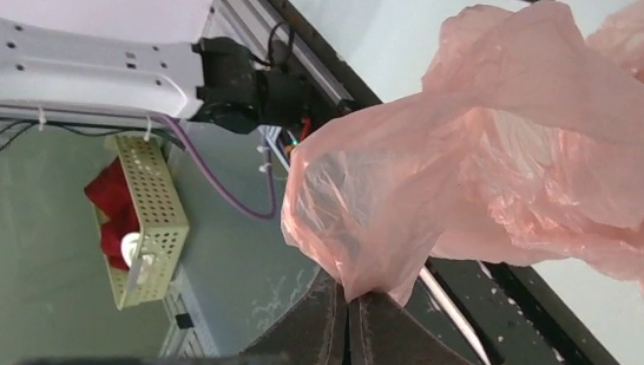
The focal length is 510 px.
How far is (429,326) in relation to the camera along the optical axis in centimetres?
46.2

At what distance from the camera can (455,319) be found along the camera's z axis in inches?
17.31

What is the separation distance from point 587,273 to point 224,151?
0.556m

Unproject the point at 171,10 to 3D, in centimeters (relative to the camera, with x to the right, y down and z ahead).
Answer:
(-23.2, -26.7, 81.1)

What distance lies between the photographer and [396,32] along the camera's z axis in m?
0.509

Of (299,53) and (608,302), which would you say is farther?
(299,53)

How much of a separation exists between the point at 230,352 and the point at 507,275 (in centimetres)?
49.7

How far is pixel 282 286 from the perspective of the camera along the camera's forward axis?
0.653 m

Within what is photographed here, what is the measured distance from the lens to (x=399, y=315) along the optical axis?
91 mm

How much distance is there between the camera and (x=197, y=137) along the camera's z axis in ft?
2.814

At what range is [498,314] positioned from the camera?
1.338 feet

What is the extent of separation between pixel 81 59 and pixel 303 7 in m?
0.279

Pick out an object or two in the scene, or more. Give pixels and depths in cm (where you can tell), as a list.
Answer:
- yellow basket (144,222): 82.3 cm
- bag (533,151)

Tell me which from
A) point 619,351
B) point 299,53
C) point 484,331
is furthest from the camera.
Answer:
point 299,53

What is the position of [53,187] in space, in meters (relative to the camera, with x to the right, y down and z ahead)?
(-0.761, 0.015, 1.490)

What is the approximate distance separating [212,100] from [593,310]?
1.262 ft

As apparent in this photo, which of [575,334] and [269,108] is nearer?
[575,334]

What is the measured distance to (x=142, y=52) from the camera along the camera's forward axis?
19.31 inches
